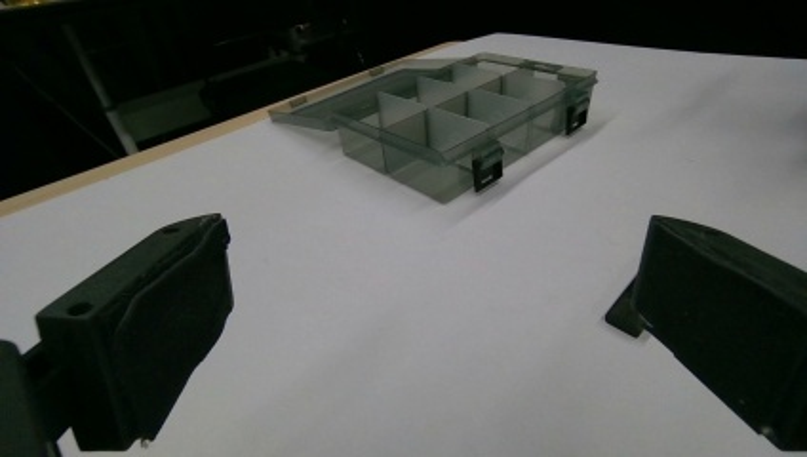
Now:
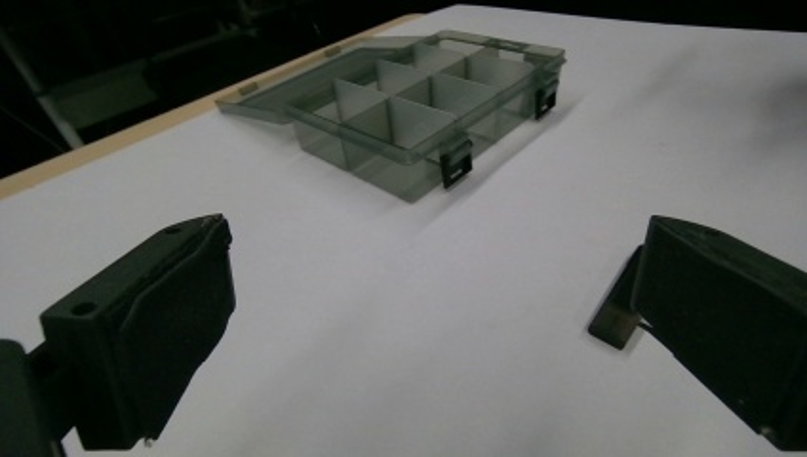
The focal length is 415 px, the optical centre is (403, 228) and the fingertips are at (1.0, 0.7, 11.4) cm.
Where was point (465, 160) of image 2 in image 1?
[496, 167]
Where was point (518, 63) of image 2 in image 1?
[551, 82]
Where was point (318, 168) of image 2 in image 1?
[358, 171]
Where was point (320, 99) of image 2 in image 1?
[364, 111]
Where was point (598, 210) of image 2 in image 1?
[622, 215]
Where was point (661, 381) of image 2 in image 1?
[674, 367]
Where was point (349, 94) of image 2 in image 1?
[391, 105]
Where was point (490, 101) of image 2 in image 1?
[521, 114]
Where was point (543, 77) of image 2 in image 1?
[574, 94]
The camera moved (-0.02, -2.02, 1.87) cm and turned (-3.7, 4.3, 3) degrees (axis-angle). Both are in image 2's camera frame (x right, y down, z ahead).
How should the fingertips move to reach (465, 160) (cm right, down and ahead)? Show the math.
Same point in image 1: (496, 167)
Lens distortion: small
Without the rotation = (496, 167) rotated by (3.7, -4.3, -3) degrees = (461, 136)
Disparity in y = 136 - 160 = -24 px
Pixels from centre = 136 - 228 = -92 px
Depth = (focal length · move down - pixels from centre · move ahead) / disparity = (415 · (-2.02) - (-92) · 1.87) / (-24) = (-838.3 - (-172.04)) / (-24) = -666.26 / (-24) = 27.8 cm
Right of the camera = (x - centre x) · depth / focal length = (465 - 403) · 27.8 / 415 = 4.2 cm
Down from the camera = (y - centre y) · depth / focal length = (160 - 228) · 27.8 / 415 = -4.6 cm
From the fingertips = (right, down, depth) - fingertips = (4.2, -4.6, 27.8) - (1.0, 0.7, 11.4) = (3.2, -5.3, 16.4) cm
Is that point where the fingertips would close? no
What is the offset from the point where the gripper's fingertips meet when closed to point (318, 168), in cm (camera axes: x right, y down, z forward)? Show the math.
Same point in image 1: (358, 171)
Lens distortion: small
Without the rotation = (358, 171) rotated by (3.7, -4.3, -3) degrees = (322, 146)
Disparity in y = 146 - 168 = -22 px
Pixels from centre = 146 - 228 = -82 px
Depth = (focal length · move down - pixels from centre · move ahead) / disparity = (415 · (-2.02) - (-82) · 1.87) / (-22) = (-838.3 - (-153.34)) / (-22) = -684.96 / (-22) = 31.1 cm
Right of the camera = (x - centre x) · depth / focal length = (318 - 403) · 31.1 / 415 = -6.4 cm
Down from the camera = (y - centre y) · depth / focal length = (168 - 228) · 31.1 / 415 = -4.5 cm
From the fingertips = (right, down, depth) - fingertips = (-6.4, -4.5, 31.1) - (1.0, 0.7, 11.4) = (-7.4, -5.2, 19.7) cm
Is that point where the fingertips would close? no
